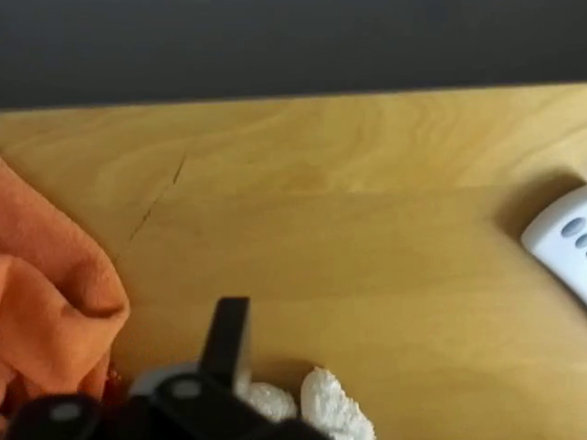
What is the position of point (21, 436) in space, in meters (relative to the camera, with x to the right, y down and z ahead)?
(-0.041, 0.033, 0.100)

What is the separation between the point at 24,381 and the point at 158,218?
142mm

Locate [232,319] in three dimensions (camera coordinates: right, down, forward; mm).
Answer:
(-13, 21, 141)

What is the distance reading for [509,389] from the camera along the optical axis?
0.497 metres

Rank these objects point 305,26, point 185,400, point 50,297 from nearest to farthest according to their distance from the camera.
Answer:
point 185,400 → point 50,297 → point 305,26

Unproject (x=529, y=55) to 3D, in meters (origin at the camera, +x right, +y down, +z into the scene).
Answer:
(0.231, -0.161, 0.661)

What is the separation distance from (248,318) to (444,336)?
14.20 inches

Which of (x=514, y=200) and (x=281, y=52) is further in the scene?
(x=281, y=52)

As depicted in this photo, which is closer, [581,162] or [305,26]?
[581,162]

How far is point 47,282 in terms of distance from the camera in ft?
1.409

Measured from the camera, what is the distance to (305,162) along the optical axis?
0.451 metres

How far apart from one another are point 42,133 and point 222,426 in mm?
386

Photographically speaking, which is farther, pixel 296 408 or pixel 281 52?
pixel 281 52

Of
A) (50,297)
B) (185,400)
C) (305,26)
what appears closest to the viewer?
(185,400)

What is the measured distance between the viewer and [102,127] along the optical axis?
1.456ft

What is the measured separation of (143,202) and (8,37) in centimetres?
31.3

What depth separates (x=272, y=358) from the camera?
49.1cm

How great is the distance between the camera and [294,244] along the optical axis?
18.36 inches

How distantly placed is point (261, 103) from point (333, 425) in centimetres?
22.3

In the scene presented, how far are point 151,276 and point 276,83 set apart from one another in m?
0.277

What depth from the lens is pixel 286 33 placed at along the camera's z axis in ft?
2.160

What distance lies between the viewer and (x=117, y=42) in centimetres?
66.1

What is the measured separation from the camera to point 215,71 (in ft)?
2.194
